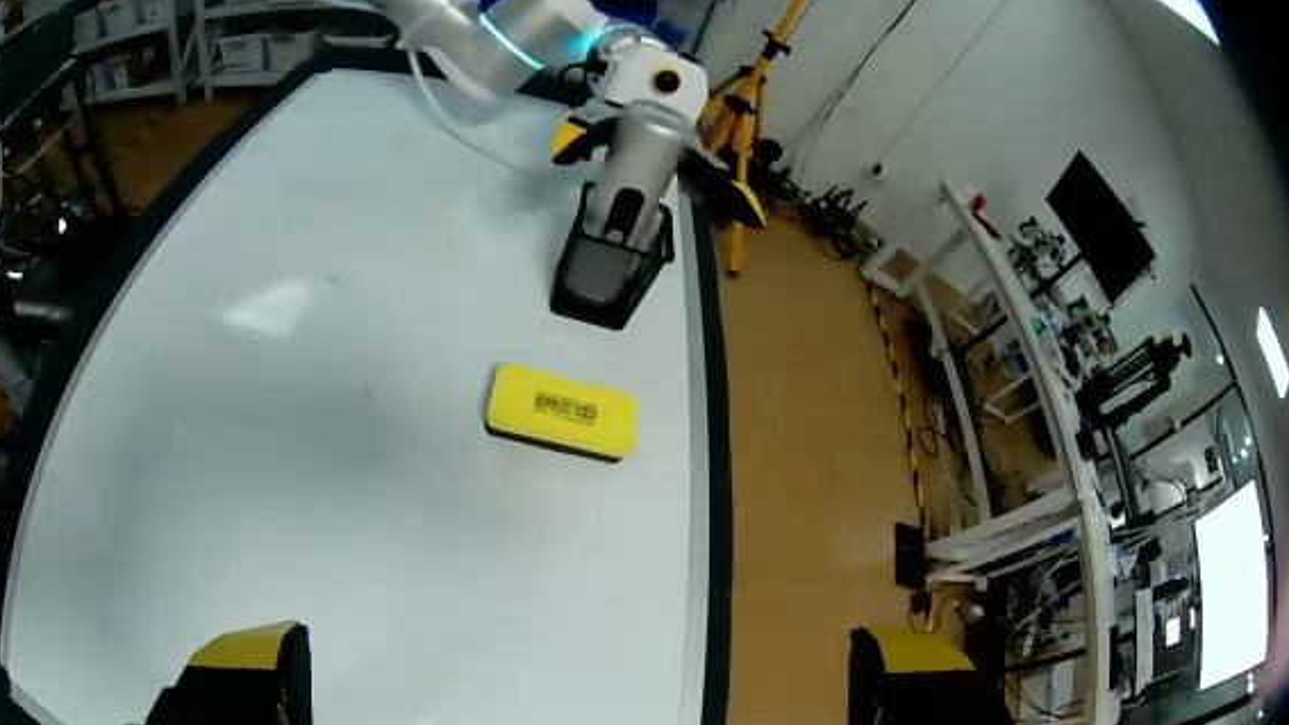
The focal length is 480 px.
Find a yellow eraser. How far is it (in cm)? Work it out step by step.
Location: (535, 405)
Opposite edges: (490, 395), (635, 432)
Span in the image = √((635 − 490)² + (432 − 395)²) = 150 px
True span ≈ 10.9 cm
Depth = focal length × true span / span in the image = 480 × 10.9 / 150 = 34.9 cm
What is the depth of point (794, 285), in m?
1.88
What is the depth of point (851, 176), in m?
2.15
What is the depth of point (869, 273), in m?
2.10
